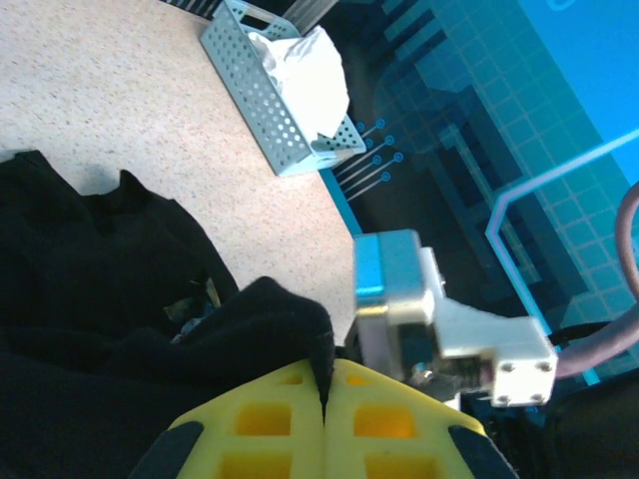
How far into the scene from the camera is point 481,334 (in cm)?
10.7

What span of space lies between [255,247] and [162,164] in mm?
155

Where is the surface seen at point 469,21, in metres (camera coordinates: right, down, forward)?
(0.244, -0.353, 0.624)

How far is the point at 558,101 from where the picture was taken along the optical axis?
1.888 ft

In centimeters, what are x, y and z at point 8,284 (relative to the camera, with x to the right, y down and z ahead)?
(-19.7, 2.9, 24.4)

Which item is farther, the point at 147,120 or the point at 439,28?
the point at 439,28

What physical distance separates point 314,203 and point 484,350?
58.4cm

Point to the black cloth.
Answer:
[270, 319]

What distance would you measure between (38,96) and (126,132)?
0.086 m

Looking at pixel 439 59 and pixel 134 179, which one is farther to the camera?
pixel 439 59

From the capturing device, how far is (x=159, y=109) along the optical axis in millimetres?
501

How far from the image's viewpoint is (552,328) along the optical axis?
0.625m

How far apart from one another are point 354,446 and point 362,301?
57 mm

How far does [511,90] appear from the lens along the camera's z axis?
606mm

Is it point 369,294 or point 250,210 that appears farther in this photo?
point 250,210

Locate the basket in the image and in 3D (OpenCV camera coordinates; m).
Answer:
(263, 95), at (-0.086, -0.220, 0.594)

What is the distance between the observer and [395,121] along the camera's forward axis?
71.4 cm

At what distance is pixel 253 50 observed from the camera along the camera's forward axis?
1.892ft

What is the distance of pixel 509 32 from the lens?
1.955 feet
